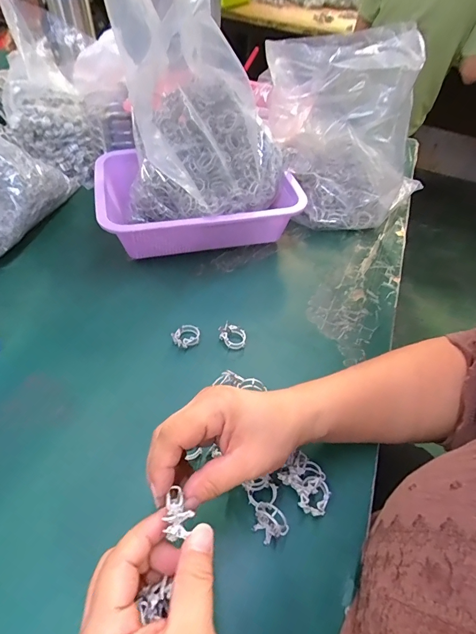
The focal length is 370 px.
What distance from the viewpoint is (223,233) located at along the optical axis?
1.570 feet

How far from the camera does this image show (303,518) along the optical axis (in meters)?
0.305

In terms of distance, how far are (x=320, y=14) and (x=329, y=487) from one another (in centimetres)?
148.9

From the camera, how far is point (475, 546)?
0.194m

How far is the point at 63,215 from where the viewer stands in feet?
1.794

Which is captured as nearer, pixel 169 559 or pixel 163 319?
pixel 169 559

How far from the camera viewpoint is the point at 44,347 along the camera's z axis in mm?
397

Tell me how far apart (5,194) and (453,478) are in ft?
1.786

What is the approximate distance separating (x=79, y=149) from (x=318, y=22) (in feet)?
3.478

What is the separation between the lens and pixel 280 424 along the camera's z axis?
25.4 cm

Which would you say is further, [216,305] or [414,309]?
[414,309]

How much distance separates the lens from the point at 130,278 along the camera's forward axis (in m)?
0.472

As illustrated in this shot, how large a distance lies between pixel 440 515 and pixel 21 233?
0.518m

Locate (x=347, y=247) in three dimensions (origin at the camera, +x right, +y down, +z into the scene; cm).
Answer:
(16.0, -10.2, 54.2)

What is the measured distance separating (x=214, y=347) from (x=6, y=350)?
0.219 meters

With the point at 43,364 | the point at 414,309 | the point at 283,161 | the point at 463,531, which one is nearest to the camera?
the point at 463,531

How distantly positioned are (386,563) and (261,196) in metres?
0.403

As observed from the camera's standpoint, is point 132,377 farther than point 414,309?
No

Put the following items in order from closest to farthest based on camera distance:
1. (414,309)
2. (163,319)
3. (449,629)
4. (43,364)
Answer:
(449,629)
(43,364)
(163,319)
(414,309)

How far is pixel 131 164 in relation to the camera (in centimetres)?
53.7

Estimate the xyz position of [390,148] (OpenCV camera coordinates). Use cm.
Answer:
(21.6, -23.8, 52.5)

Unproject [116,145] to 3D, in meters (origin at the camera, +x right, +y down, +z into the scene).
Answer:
(-0.192, -0.271, 0.585)

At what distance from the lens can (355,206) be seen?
556mm
